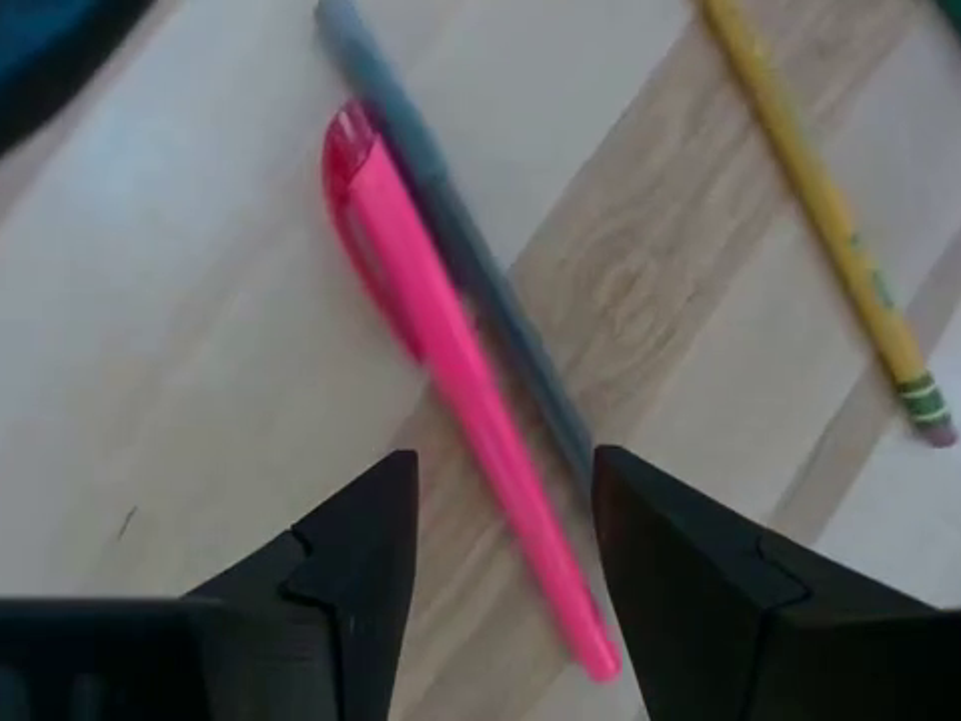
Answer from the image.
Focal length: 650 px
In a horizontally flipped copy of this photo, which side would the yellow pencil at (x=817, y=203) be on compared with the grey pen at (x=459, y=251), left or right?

Left.

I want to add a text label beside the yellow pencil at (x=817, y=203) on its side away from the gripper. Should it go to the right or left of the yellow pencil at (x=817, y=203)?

Right.

